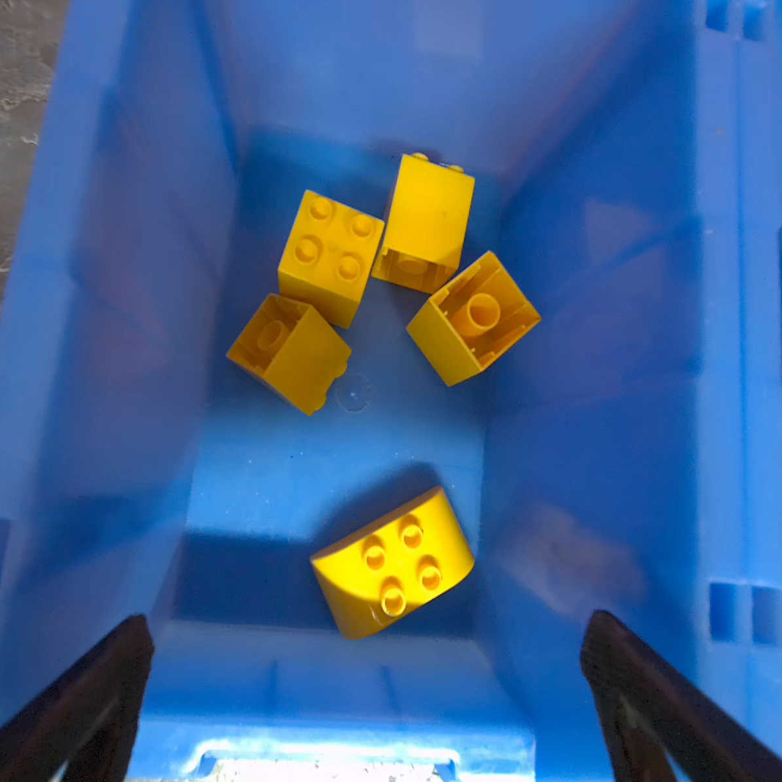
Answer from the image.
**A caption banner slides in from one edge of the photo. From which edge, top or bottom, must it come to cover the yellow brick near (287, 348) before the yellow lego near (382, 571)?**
top

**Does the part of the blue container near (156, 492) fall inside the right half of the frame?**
no

